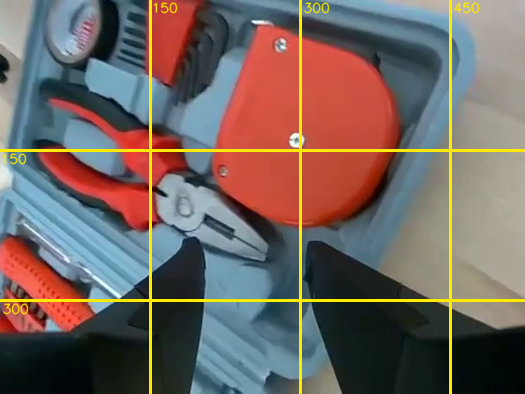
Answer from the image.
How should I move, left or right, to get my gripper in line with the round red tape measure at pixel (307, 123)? Right
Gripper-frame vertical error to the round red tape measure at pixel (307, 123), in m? Up by 0.039 meters
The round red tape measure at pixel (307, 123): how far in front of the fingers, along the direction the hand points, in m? ~0.015 meters
